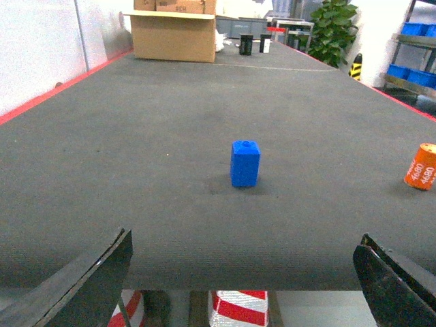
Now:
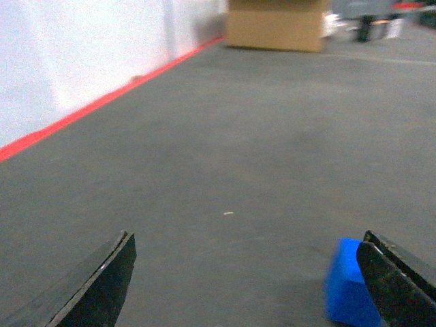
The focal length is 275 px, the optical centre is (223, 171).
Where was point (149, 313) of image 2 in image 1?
[134, 199]
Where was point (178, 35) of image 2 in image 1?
[90, 48]
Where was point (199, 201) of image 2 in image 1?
[146, 151]
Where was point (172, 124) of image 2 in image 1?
[108, 113]
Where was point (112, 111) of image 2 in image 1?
[49, 108]
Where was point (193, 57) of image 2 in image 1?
[106, 67]
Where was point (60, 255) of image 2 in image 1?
[58, 186]
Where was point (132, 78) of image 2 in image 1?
[57, 84]
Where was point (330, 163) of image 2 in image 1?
[227, 126]
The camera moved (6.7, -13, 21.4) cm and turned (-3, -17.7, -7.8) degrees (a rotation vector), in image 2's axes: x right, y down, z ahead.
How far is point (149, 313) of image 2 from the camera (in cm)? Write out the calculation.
Match in image 1: (134, 199)
Lens distortion: small
Without the rotation = (134, 199) rotated by (3, 17.7, 7.8) degrees = (220, 177)
Shift in y = 177 − 313 = -136 px
Pixels from centre = 177 − 171 = 6 px
Depth = (focal length × move down − pixels from centre × move ahead) ÷ shift = (275 × (-13) − 6 × 21.4) ÷ (-136) = (-3575 − 128.4) ÷ (-136) = -3703.4 ÷ (-136) = 27.2 cm
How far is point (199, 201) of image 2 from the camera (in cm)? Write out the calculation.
Match in image 1: (146, 151)
Lens distortion: small
Without the rotation = (146, 151) rotated by (3, 17.7, 7.8) degrees = (237, 133)
Shift in y = 133 − 201 = -68 px
Pixels from centre = 133 − 171 = -38 px
Depth = (focal length × move down − pixels from centre × move ahead) ÷ shift = (275 × (-13) − (-38) × 21.4) ÷ (-68) = (-3575 − (-813.2)) ÷ (-68) = -2761.8 ÷ (-68) = 40.6 cm
